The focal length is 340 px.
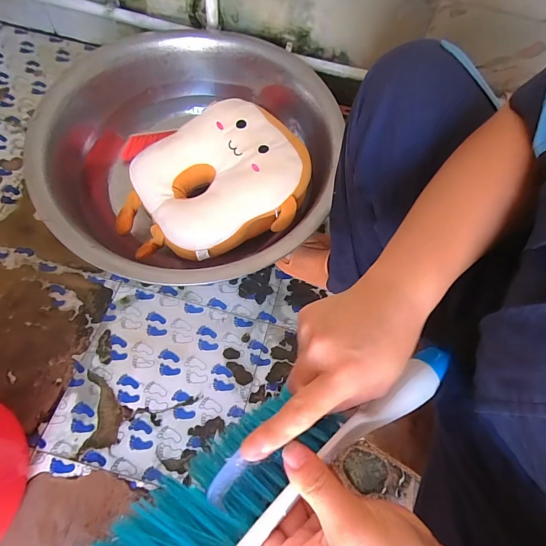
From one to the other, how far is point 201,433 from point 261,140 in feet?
1.708

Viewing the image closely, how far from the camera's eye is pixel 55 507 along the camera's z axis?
1.679ft

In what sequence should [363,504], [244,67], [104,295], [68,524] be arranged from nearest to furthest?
[363,504], [68,524], [104,295], [244,67]

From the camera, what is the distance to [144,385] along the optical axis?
1.949ft

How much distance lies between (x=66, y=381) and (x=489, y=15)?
1038mm

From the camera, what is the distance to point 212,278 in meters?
0.524

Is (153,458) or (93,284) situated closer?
(153,458)

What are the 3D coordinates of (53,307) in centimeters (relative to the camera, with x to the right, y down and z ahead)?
(-42.1, 6.7, 64.5)

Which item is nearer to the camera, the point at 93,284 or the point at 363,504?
the point at 363,504

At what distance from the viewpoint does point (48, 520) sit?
0.506 meters

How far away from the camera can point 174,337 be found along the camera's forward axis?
2.074 ft

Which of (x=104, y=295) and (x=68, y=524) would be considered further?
(x=104, y=295)

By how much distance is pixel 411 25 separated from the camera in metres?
0.692

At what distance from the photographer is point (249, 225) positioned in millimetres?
595

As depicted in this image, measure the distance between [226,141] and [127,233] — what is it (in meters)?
0.259

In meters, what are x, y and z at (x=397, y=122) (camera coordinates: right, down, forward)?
(0.123, -0.149, 0.333)

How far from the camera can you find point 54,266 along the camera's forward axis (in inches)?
27.06

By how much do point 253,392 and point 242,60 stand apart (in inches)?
27.55

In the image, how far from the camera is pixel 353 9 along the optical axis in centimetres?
70.6

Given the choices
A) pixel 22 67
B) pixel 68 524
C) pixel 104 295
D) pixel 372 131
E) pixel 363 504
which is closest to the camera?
pixel 363 504

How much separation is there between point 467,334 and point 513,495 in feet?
0.430

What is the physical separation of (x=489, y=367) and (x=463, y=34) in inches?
30.06

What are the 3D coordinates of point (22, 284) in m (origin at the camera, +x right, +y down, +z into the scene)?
(-0.493, 0.023, 0.665)
